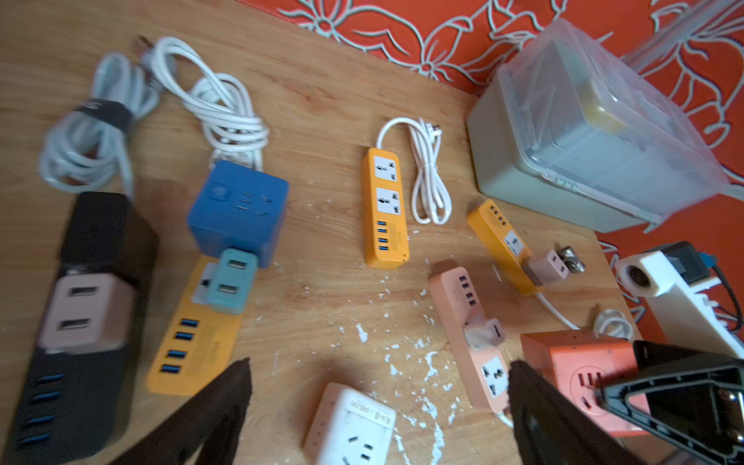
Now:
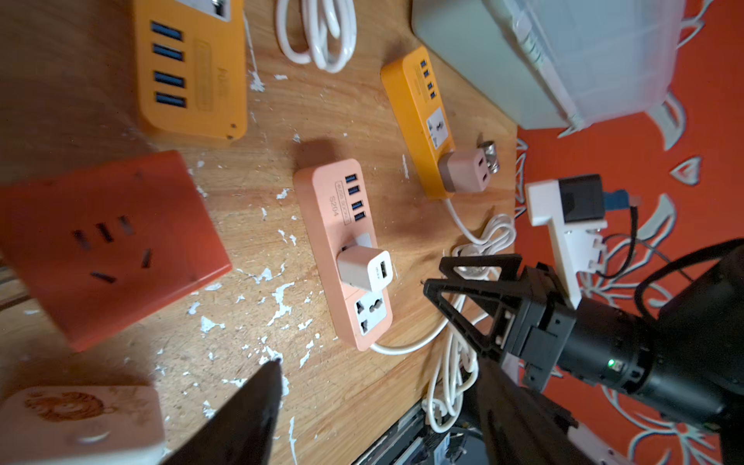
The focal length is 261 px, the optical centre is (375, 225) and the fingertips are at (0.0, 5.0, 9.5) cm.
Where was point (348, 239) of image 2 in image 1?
[468, 317]
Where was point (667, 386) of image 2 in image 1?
out of view
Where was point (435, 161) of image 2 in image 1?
[518, 265]
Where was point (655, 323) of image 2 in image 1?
out of view
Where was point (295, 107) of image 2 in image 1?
[424, 245]
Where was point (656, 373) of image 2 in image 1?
out of view
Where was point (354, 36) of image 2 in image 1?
[450, 205]
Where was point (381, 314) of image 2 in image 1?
[504, 382]
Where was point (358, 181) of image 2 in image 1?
[467, 280]
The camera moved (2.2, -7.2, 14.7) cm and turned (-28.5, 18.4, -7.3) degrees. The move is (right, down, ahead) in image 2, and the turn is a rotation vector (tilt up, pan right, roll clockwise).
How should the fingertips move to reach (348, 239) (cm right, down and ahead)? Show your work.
Same point in image 1: (468, 317)
Lens distortion: small, but non-square pixels can throw off triangulation
Depth by eye ≈ 22.2 cm
Right of the camera = (x - centre x) · depth / focal length = (348 - 375) · 22.2 / 261 = -2.3 cm
Down from the camera = (y - centre y) · depth / focal length = (239 - 225) · 22.2 / 261 = 1.2 cm
From the fingertips = (right, down, depth) - fingertips = (-2.3, 1.2, 22.2) - (0.0, 5.0, 9.5) = (-2.3, -3.8, 12.7) cm
Between the fingers? no
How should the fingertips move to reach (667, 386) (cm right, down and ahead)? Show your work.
Same point in image 1: out of view, so can't triangulate
Depth by eye ≈ 18.0 cm
Right of the camera ≈ 20.2 cm
Down from the camera ≈ 10.5 cm
From the fingertips = (right, down, depth) - fingertips = (20.2, 10.5, 18.0) - (0.0, 5.0, 9.5) = (20.2, 5.5, 8.5) cm
Between the fingers? no
